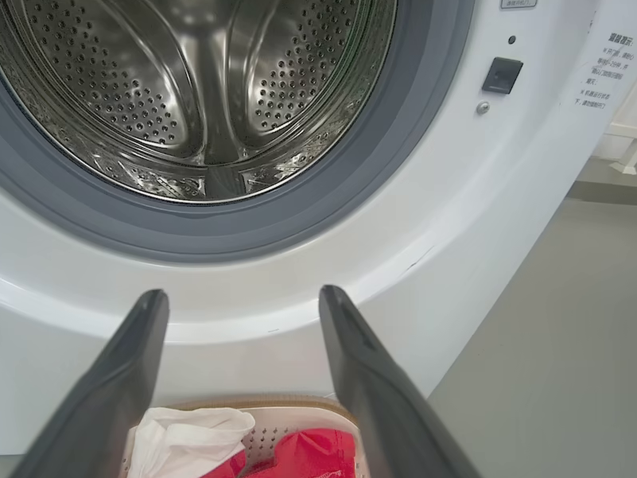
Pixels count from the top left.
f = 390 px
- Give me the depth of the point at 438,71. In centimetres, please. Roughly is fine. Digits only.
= 27
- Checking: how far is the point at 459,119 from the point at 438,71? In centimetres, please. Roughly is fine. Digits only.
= 4
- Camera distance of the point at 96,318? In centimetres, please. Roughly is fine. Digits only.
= 32
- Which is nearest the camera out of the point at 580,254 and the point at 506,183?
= point at 506,183
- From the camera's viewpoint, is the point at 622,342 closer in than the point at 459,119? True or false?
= False.
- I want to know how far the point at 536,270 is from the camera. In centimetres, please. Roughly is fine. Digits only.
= 109
